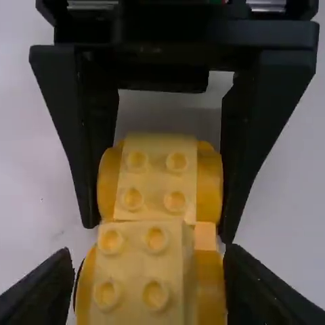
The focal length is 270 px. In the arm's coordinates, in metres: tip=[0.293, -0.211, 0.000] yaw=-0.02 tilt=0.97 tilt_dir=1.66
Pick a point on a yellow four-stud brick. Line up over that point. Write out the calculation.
Yellow four-stud brick: pixel (140, 257)
Where the gripper would land: (148, 261)
Gap right in the picture ≈ -0.001 m
Gap up in the picture ≈ -0.001 m
Picture right, in the arm's axes = (cos(yaw), sin(yaw)) = (cos(-0.02), sin(-0.02)) = (1.000, -0.020)
Picture up, in the arm's axes = (-sin(yaw), cos(yaw)) = (0.020, 1.000)
Move = gap right × picture right + gap up × picture up = -0.001 × (1.000, -0.020) + (-0.001) × (0.020, 1.000) = (-0.001, -0.001) m
New position = tip + move = (0.293, -0.211) + (-0.001, -0.001) = (0.292, -0.212) m
Length of the move = √((-0.001)² + (-0.001)²) = 0.001 m
Already lined up (within 0.02 m)? 0.001 < 0.02, so yes
